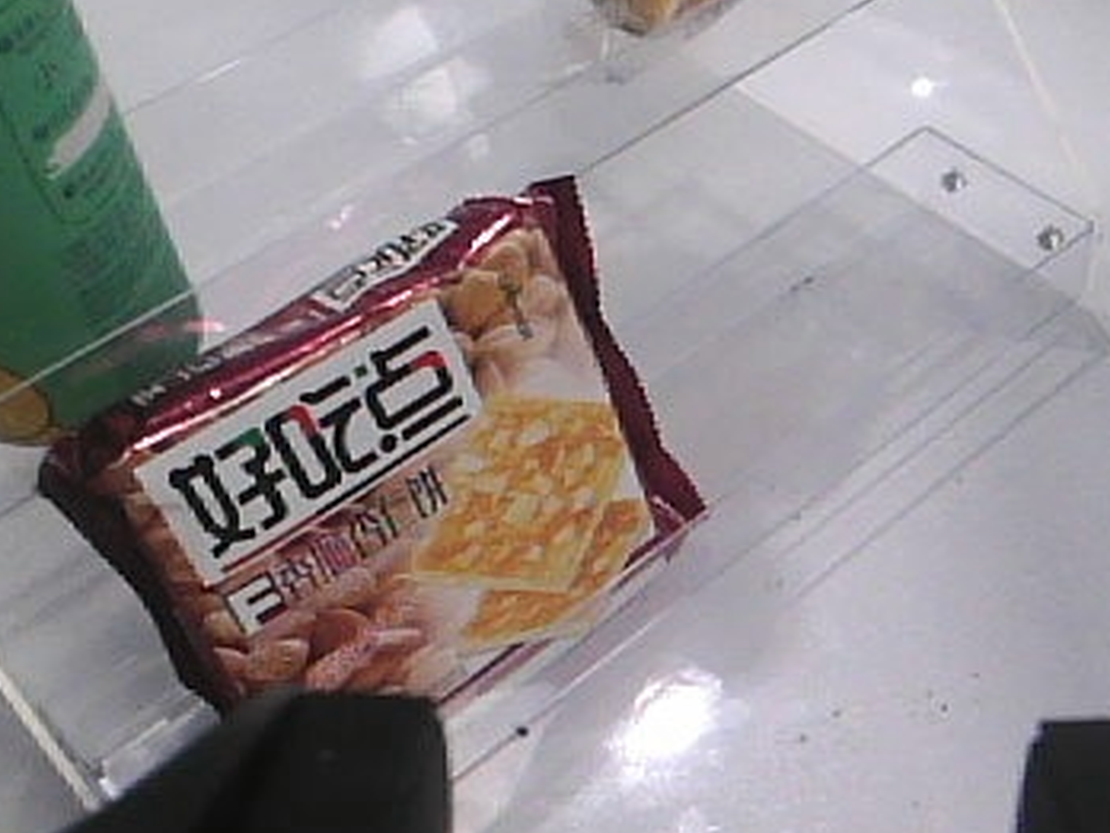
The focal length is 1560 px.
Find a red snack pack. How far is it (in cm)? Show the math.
Pixel: (406, 486)
Opposite edges: (159, 626), (622, 356)
Apparent span = √((622 − 159)² + (626 − 356)²) = 536 px
Real span ≈ 13.6 cm
Depth = focal length × real span / apparent span = 1560 × 13.6 / 536 = 39.6 cm
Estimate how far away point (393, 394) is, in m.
0.377
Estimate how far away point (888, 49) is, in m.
0.644
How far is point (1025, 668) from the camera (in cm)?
44.6
